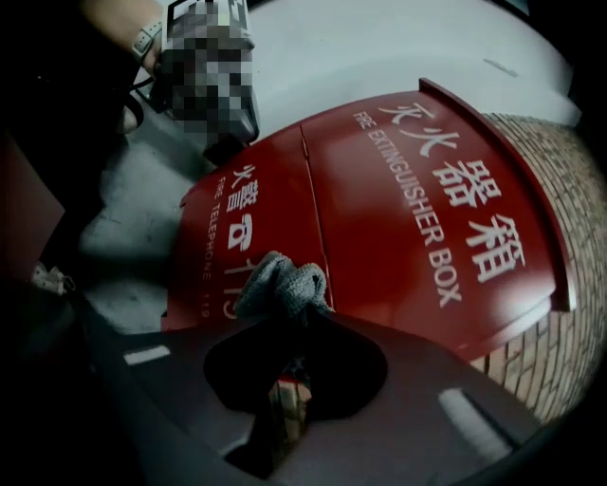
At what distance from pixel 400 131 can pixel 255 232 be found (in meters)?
0.200

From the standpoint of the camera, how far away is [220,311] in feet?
0.470

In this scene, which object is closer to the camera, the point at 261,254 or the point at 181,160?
the point at 261,254

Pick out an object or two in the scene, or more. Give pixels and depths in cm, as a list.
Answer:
- red fire extinguisher box (398,199): 10.2 cm
- bunched grey cloth (283,285): 10.4 cm

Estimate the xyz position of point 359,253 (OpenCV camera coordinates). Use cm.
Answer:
(4.4, 1.2, 10.4)

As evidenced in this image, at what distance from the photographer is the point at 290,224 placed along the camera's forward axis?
14.0 centimetres

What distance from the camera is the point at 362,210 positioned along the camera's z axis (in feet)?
0.372

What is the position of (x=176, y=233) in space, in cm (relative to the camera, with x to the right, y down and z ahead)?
(-30.4, -1.0, 28.3)

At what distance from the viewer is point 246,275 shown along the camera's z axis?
144 millimetres

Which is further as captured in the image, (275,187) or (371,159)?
(275,187)

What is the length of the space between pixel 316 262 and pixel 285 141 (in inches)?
7.26

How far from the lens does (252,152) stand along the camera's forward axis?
222 millimetres

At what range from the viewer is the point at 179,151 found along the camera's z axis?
31.1 cm

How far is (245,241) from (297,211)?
0.233 ft

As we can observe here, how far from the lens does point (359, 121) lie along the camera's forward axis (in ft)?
0.480

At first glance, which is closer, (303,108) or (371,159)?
(371,159)

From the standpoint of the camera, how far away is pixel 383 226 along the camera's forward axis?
102 mm

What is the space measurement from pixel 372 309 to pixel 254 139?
0.213 metres
